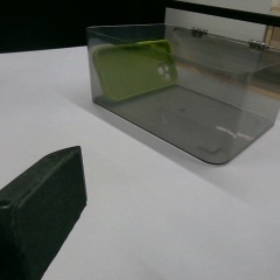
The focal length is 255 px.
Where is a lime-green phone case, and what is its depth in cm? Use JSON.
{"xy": [132, 70], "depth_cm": 28.4}
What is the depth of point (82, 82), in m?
0.426
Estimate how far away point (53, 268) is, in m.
0.153
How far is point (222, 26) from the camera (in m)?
1.559
